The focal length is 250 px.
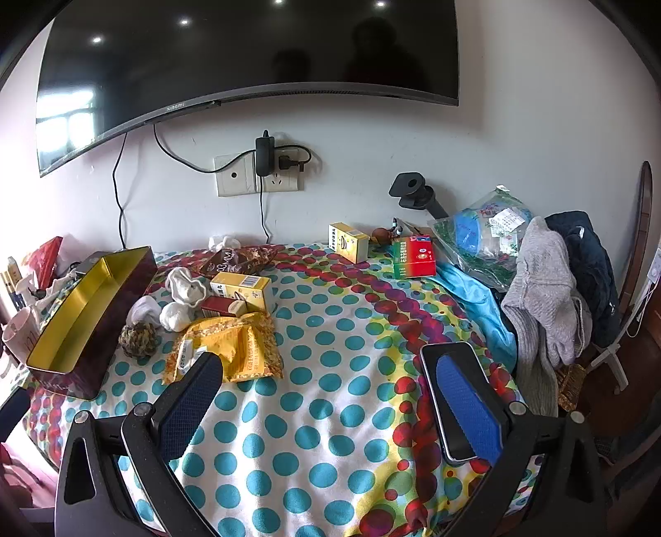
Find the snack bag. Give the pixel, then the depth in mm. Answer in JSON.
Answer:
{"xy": [231, 351], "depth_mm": 244}

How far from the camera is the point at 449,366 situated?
9.7 cm

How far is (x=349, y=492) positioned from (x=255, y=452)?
0.296 ft

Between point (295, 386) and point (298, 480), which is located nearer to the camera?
point (298, 480)

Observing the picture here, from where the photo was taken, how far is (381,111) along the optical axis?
403mm

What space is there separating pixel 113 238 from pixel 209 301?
46.0 centimetres

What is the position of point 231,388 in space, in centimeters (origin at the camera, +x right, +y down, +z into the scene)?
(-10.6, 11.7, 24.4)

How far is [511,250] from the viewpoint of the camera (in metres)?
0.366

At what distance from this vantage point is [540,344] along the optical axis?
0.921 ft

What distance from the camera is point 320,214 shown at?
20.34 inches

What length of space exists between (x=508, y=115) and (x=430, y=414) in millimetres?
634

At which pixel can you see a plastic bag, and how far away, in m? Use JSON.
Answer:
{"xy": [483, 240], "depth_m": 0.402}

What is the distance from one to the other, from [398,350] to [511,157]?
54.8 centimetres

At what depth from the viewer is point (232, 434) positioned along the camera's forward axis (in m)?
0.199

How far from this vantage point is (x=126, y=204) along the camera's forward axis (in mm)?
449

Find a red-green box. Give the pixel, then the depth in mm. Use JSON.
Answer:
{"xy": [413, 256], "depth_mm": 418}

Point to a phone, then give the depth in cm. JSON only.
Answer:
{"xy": [457, 448], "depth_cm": 17.2}

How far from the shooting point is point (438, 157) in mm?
457

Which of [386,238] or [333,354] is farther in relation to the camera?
[386,238]

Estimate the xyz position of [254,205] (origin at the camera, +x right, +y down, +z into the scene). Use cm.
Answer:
(-15.6, -15.4, 49.4)

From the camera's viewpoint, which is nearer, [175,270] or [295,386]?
[295,386]
